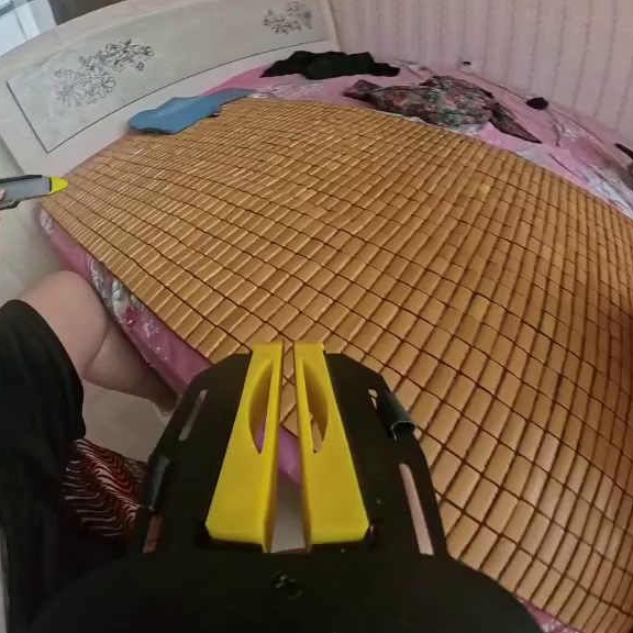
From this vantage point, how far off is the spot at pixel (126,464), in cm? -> 43.5
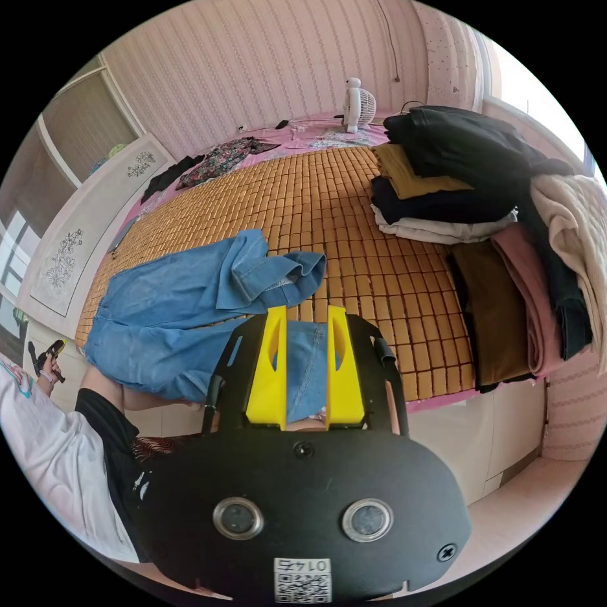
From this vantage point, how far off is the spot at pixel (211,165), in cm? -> 67.7
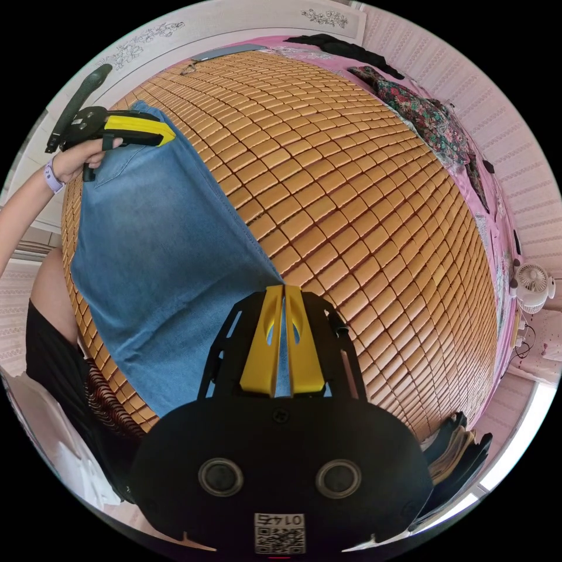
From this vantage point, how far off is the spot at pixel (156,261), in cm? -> 16.6
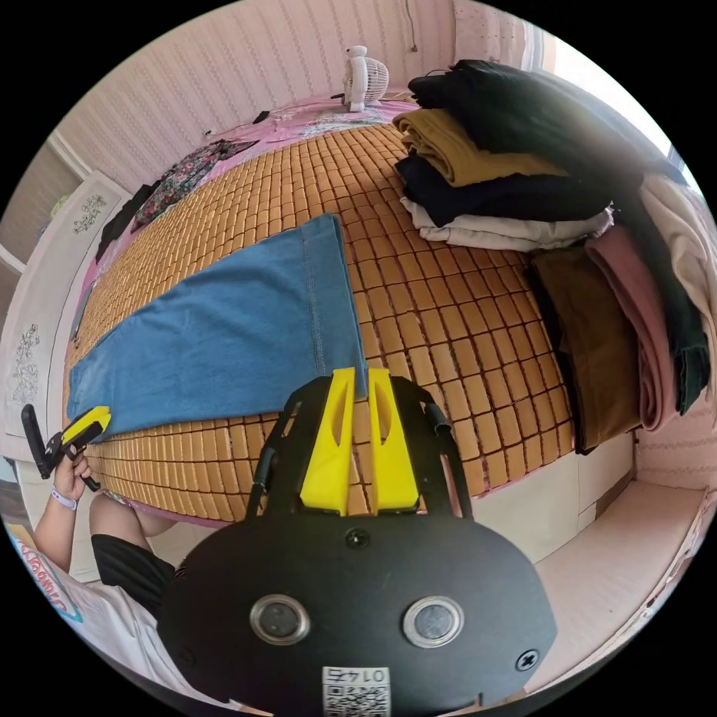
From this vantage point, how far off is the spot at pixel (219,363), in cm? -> 24.3
